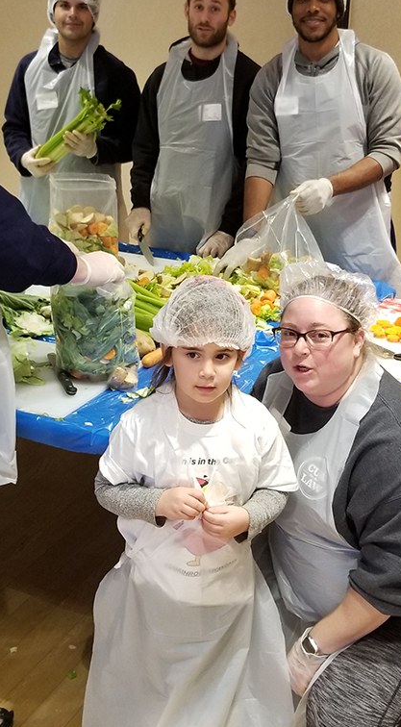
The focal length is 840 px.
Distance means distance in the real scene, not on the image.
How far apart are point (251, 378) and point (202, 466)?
1.63 ft

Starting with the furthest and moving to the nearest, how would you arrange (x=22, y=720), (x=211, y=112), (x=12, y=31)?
(x=12, y=31)
(x=211, y=112)
(x=22, y=720)

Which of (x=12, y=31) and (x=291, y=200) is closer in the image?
(x=291, y=200)

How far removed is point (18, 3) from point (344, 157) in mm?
3393

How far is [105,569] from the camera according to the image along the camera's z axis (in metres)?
2.63

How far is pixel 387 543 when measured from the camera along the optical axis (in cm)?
163

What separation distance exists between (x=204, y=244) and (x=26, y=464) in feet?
3.60

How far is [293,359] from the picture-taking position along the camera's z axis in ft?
5.44

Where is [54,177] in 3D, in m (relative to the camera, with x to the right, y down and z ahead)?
(-0.38, -0.48, 2.13)

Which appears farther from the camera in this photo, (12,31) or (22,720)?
(12,31)

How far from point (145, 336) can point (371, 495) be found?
32.9 inches

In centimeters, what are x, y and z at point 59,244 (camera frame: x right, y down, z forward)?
(-29, -25, 171)

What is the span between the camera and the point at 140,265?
9.34 ft

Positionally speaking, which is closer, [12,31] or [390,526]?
[390,526]

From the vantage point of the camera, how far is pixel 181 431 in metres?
1.65

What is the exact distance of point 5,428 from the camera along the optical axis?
1.84 metres

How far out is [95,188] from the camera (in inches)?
81.0

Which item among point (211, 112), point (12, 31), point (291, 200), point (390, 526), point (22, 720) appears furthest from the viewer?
point (12, 31)

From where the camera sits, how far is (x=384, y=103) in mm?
2846

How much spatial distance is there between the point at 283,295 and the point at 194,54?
1.80 meters

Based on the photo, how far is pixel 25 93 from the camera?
3.43 meters

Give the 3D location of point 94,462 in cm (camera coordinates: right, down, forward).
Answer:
(-42, 39, 331)

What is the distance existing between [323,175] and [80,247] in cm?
122
